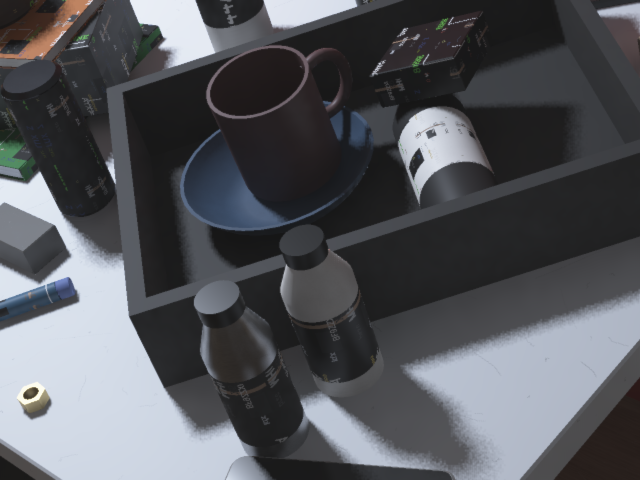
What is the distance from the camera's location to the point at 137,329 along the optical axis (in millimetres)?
1022

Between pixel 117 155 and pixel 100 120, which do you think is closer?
pixel 117 155

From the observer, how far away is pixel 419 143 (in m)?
1.10

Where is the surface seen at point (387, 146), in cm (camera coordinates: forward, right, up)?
(120.1, 5.6, 7.7)

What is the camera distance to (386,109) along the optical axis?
1240mm

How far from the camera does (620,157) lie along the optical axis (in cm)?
100.1

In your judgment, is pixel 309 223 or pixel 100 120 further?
pixel 100 120

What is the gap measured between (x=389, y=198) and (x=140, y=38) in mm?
382

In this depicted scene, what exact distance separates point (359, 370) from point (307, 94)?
0.24 m

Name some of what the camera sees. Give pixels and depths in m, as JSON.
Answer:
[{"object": "bottle", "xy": [328, 314], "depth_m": 0.955}, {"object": "can", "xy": [58, 137], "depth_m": 1.187}]

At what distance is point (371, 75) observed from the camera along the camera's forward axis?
1128 millimetres

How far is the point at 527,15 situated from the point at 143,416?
1.611 ft

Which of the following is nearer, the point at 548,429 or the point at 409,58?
the point at 548,429

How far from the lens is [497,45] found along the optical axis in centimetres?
126.7

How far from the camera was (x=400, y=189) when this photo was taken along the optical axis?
3.787 feet

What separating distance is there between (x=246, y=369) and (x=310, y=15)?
556 mm

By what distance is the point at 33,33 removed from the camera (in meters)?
1.30

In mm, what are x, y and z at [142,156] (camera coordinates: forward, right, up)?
(1231, -150, 71)
